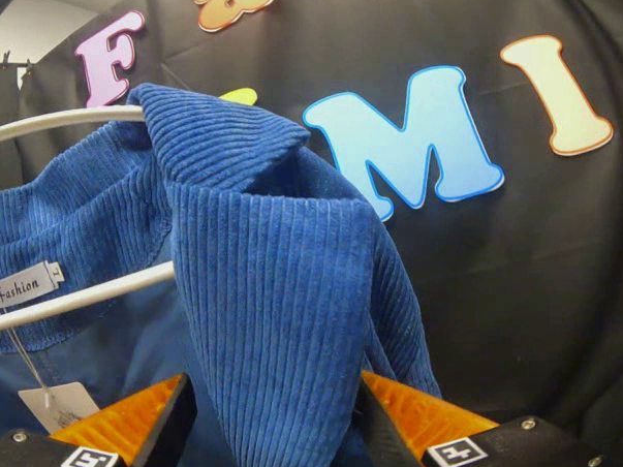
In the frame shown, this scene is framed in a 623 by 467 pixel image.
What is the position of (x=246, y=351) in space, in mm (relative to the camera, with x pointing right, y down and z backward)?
(-23, 51, -116)

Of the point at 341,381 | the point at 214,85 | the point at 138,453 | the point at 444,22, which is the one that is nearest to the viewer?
the point at 138,453

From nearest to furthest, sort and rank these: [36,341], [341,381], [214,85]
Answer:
1. [341,381]
2. [36,341]
3. [214,85]

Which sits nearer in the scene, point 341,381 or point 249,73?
point 341,381

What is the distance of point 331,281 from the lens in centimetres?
11.4

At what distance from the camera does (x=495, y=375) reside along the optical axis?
668 mm

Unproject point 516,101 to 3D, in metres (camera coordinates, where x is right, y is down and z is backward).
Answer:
(0.464, -0.319, -0.575)

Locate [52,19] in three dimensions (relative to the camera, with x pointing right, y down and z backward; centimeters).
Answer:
(-163.5, -163.6, -120.2)

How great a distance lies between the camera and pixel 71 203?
0.470 feet

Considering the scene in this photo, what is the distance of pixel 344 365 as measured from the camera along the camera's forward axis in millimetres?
114

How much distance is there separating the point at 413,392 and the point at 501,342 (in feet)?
2.35

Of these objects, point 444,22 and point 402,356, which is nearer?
point 402,356

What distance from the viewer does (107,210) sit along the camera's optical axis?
0.15 m

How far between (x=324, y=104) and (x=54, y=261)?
65.7 centimetres

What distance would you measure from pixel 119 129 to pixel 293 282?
0.420ft

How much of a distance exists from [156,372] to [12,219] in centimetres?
13.2

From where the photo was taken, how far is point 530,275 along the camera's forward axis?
0.63 meters

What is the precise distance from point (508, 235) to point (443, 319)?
0.836ft

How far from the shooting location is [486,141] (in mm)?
614

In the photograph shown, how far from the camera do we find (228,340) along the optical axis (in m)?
0.12

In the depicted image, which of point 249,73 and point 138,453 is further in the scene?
point 249,73

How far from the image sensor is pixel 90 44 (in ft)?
2.43
